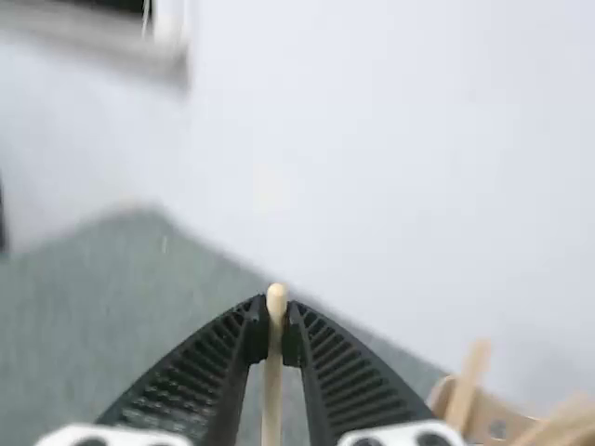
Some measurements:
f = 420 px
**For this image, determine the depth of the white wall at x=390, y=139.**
Roughly 17.1 inches

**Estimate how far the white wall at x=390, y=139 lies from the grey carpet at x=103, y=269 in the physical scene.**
Roughly 16.7 inches

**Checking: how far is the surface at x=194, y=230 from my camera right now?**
Roughly 26.9 inches

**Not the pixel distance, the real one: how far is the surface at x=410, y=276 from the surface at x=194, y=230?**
Roughly 14.3 inches

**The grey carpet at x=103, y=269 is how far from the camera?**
Roughly 22.9 inches

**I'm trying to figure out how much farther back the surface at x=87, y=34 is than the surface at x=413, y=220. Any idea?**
Roughly 6.6 inches

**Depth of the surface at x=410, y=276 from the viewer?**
Roughly 19.3 inches

